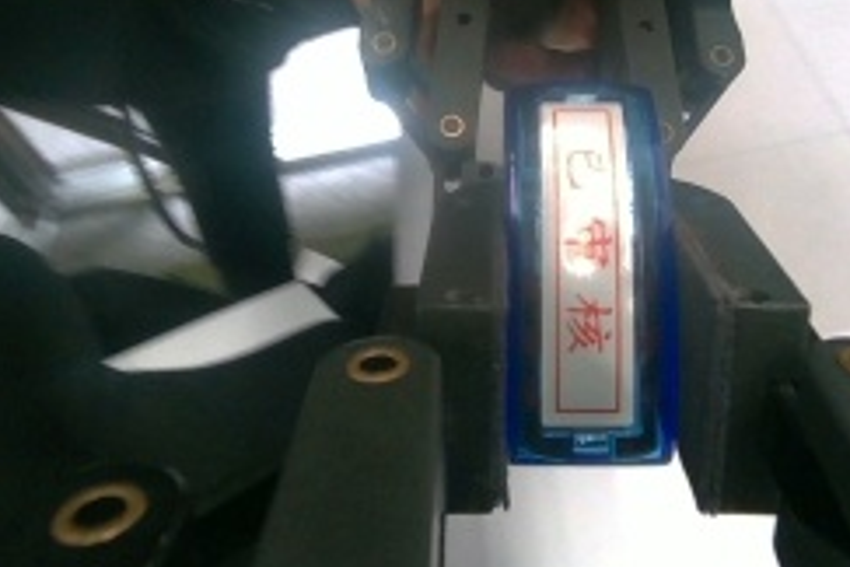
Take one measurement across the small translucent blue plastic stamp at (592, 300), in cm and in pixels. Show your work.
Real span: about 4.6 cm
Endpoints: (592, 85), (592, 460)
Span in the image = 460 - 85 = 375 px
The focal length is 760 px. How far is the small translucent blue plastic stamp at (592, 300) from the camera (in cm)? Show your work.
Depth = focal length * real span / span in the image = 760 * 4.6 / 375 = 9.3 cm
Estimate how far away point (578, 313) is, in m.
0.087
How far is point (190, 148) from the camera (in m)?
0.465
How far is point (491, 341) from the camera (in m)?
0.075
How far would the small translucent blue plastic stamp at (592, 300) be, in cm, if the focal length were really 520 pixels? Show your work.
Depth = focal length * real span / span in the image = 520 * 4.6 / 375 = 6.4 cm
